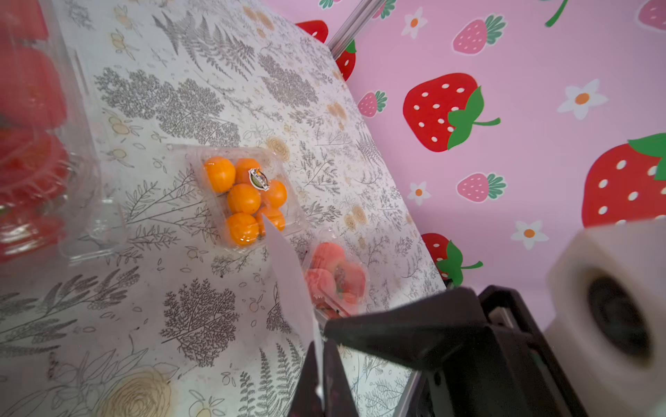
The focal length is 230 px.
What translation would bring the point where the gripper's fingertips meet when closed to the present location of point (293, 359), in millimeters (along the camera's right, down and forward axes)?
(-30, 80, 132)

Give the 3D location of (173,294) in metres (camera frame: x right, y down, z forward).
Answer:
(-0.118, 0.057, 0.182)

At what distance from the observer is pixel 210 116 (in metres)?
0.277

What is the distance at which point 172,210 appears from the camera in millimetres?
205

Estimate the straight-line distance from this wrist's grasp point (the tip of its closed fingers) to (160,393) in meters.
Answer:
0.138

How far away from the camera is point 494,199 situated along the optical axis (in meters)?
0.535

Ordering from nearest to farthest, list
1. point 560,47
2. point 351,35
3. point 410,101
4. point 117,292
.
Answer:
point 117,292, point 560,47, point 410,101, point 351,35

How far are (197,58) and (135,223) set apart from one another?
22.8cm

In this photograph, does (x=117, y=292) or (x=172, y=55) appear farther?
(x=172, y=55)

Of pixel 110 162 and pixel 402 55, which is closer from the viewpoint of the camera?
pixel 110 162

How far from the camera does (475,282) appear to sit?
0.583 m

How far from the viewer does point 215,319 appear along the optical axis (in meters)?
0.195

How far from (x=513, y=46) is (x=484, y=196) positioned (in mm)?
294

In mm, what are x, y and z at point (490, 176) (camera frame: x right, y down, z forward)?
(380, -86, 533)

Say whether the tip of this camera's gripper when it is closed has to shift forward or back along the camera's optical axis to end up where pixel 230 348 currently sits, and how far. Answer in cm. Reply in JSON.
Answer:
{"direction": "forward", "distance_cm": 9.9}

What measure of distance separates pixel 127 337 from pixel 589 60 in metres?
0.752

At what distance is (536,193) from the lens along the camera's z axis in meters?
0.489

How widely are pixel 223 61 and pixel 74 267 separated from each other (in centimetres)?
29.9

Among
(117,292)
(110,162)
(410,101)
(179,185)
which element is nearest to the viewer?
(117,292)

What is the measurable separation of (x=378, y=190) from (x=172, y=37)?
1.363 feet

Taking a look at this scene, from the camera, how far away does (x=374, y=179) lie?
53.0cm

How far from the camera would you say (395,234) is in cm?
49.6

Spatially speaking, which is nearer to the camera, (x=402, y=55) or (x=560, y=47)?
(x=560, y=47)

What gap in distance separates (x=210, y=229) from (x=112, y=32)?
0.687 feet

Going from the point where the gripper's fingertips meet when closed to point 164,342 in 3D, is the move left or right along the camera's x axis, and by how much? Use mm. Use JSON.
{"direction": "left", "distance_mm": 115}

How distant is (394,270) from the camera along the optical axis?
0.432 m

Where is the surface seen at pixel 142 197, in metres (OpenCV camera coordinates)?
(-0.151, -0.015, 0.193)
